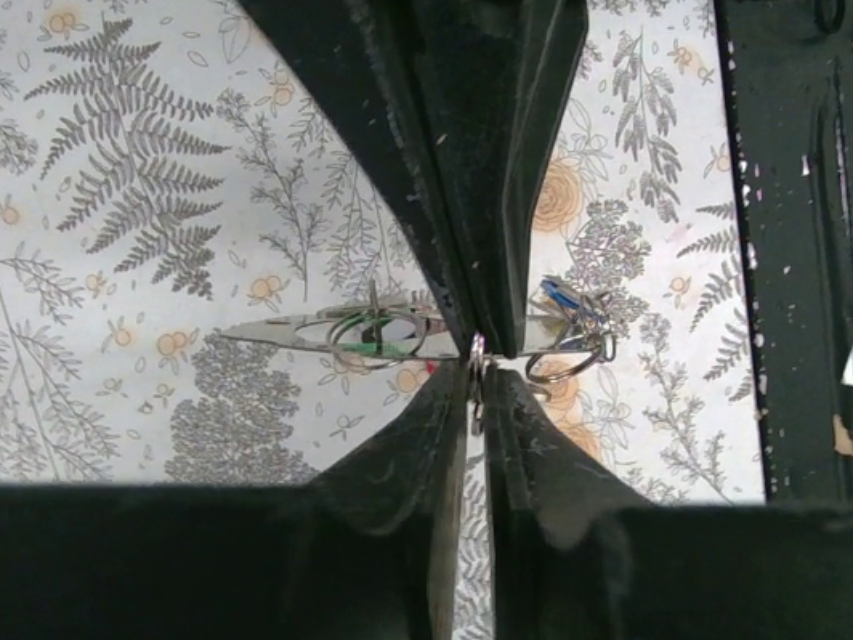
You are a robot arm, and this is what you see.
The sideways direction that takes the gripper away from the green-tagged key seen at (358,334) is right.
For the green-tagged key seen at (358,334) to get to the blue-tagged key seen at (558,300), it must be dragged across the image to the right.
